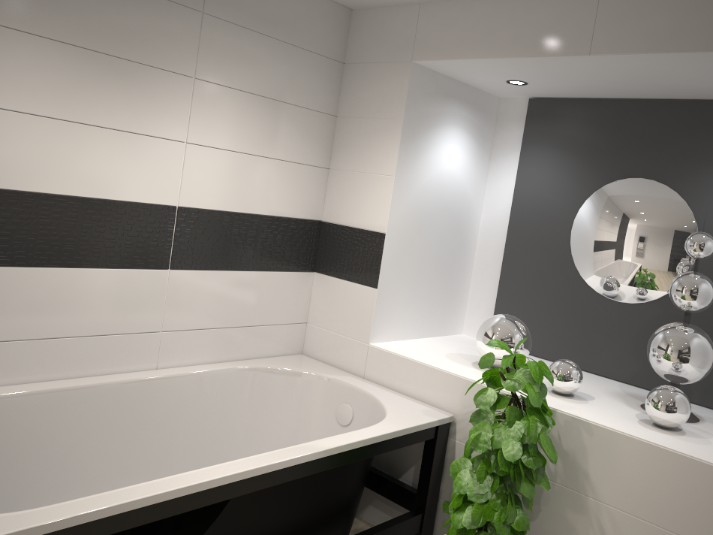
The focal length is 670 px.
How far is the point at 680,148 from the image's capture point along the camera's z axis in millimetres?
3133

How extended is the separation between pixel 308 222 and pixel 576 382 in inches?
60.3

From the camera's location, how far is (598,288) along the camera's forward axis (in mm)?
3381

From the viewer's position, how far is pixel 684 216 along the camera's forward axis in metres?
3.11

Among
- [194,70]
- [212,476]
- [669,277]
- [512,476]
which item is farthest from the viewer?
[669,277]

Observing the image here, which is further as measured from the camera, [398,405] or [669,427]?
[398,405]

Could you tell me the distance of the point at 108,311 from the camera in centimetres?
275

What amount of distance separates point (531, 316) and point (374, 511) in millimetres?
1306

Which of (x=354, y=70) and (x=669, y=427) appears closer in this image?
(x=669, y=427)

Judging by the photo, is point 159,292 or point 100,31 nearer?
point 100,31

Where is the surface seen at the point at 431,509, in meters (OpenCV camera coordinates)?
(0.33, 1.06, 2.98)

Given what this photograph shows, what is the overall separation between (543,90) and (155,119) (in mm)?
1950

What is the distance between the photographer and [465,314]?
12.9 ft

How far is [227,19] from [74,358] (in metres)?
1.58

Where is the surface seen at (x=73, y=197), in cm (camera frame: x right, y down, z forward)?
(-109, -27, 255)

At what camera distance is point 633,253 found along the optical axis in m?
3.22

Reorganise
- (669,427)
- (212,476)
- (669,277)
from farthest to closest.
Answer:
1. (669,277)
2. (669,427)
3. (212,476)

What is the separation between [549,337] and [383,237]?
108 cm

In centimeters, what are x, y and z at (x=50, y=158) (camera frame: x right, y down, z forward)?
(-114, -40, 246)

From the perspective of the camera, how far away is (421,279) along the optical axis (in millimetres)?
3557

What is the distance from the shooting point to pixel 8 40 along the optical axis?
2.28 metres

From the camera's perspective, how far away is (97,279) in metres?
2.69

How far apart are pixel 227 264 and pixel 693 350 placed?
81.0 inches
